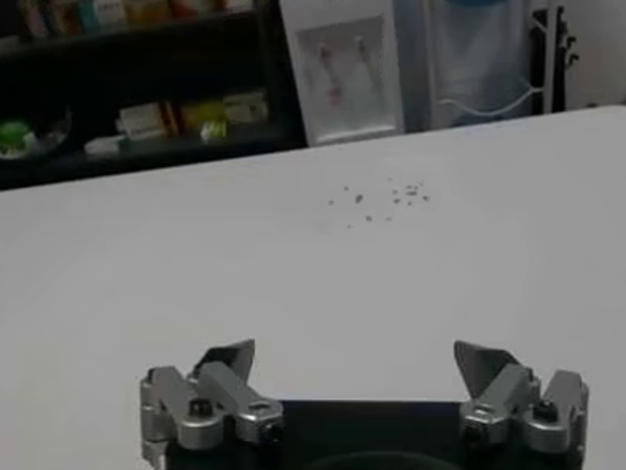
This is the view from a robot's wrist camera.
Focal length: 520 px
<question>Say the depth of pixel (505, 195).
Options: 0.9 ft | 1.6 ft</question>
<answer>1.6 ft</answer>
<question>How far off is pixel (7, 171) from whoever took this picture?
Options: 4.3 ft | 6.0 ft | 8.5 ft | 12.0 ft</question>
<answer>6.0 ft</answer>
<question>Give the depth of pixel (191, 242) relative to the camera.
Options: 1.0 ft | 1.8 ft</question>
<answer>1.8 ft</answer>
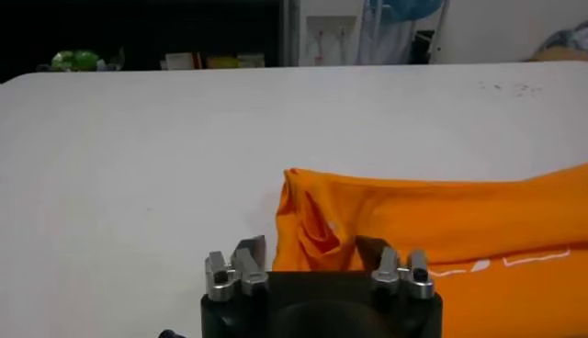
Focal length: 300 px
<question>Say the depth of pixel (431, 174).
Options: 1.8 ft | 1.0 ft | 3.0 ft | 0.6 ft</question>
<answer>1.0 ft</answer>
<question>How far off is pixel (337, 191) from whoever took this picture?
Options: 1.9 ft | 0.9 ft</question>
<answer>0.9 ft</answer>
<question>Give the depth of pixel (40, 293) relative to the camera.
Options: 0.3 ft | 0.6 ft</question>
<answer>0.6 ft</answer>
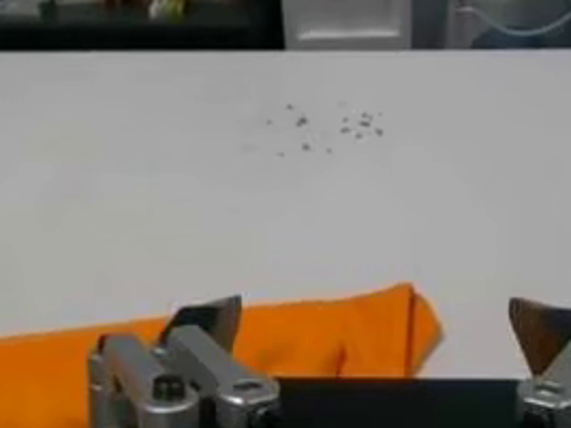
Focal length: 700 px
<question>Say the depth of pixel (234, 3).
Options: 12.6 ft | 6.0 ft | 26.5 ft | 2.9 ft</question>
<answer>6.0 ft</answer>
<question>How far off is pixel (383, 167) from whoever took this picture?
Options: 1.8 ft | 1.2 ft</question>
<answer>1.8 ft</answer>
<question>Give the depth of pixel (413, 43) relative to the camera.
Options: 6.4 ft | 9.8 ft</question>
<answer>6.4 ft</answer>
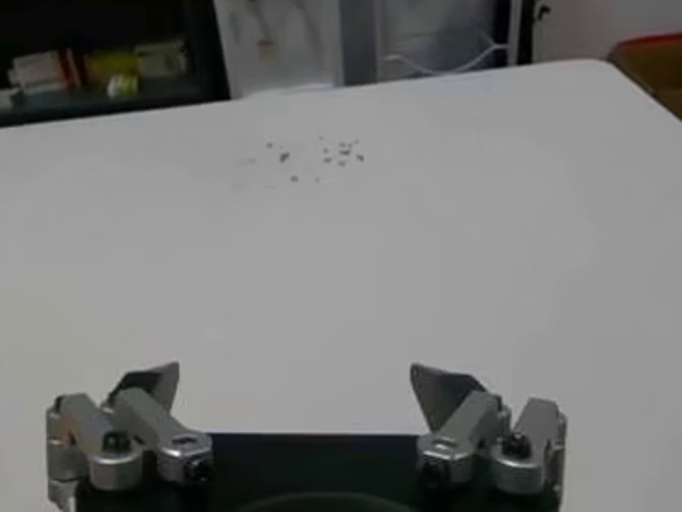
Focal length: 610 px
<question>Say the depth of pixel (280, 328).
Options: 0.2 ft | 0.6 ft | 1.2 ft | 0.3 ft</question>
<answer>1.2 ft</answer>
<question>How far off is pixel (379, 41) from whoever took this picture?
Options: 2.8 ft | 10.2 ft | 5.3 ft</question>
<answer>5.3 ft</answer>
<question>Give the depth of pixel (148, 145) relative to the camera.
Options: 1.1 ft | 2.0 ft</question>
<answer>2.0 ft</answer>
